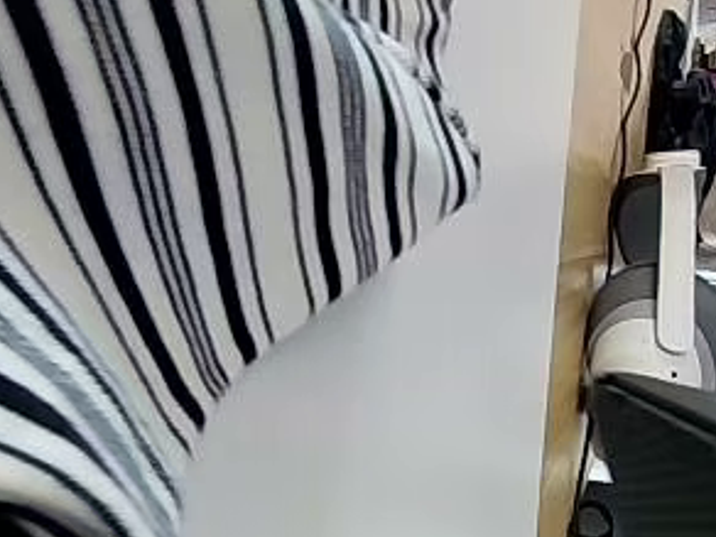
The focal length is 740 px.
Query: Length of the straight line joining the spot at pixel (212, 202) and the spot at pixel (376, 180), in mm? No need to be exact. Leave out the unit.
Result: 43
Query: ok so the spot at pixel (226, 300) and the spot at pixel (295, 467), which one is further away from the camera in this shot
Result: spot at pixel (295, 467)
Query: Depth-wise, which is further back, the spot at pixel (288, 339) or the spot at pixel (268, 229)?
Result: spot at pixel (288, 339)
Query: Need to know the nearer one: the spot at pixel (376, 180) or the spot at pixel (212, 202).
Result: spot at pixel (212, 202)
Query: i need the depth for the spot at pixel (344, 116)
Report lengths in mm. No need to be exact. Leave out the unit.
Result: 130
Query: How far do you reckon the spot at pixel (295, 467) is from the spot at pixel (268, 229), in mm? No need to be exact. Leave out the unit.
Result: 59
